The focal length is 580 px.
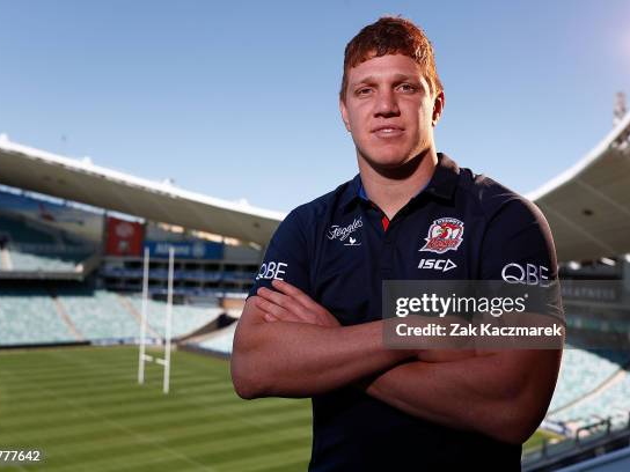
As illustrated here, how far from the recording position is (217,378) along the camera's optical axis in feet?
88.5

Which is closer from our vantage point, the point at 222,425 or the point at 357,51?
the point at 357,51

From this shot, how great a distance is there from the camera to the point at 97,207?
44507 mm

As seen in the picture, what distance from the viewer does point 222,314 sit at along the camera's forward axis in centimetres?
4317

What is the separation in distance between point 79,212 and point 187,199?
1923cm

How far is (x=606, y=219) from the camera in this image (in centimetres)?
1992

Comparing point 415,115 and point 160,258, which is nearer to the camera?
point 415,115

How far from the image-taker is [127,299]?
146ft

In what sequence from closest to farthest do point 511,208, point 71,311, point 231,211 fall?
1. point 511,208
2. point 231,211
3. point 71,311

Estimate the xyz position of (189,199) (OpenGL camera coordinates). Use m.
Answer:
(-7.21, 2.09, -33.39)

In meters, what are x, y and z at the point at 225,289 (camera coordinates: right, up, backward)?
(-6.91, -4.15, -44.79)

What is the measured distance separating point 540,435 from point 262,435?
8.87 metres

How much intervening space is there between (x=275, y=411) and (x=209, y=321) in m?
22.2

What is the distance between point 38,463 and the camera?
15.0 m

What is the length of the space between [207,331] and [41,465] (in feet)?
87.0

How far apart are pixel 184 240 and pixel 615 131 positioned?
34847mm

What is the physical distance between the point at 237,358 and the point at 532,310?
2.99 ft

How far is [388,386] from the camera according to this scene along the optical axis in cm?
157

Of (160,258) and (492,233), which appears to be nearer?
(492,233)

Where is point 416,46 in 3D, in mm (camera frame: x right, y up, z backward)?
(301, 562, -1722)

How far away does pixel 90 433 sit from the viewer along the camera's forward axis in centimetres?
1756

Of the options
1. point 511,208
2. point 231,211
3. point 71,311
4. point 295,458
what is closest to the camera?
point 511,208

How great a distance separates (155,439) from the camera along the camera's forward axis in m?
17.1
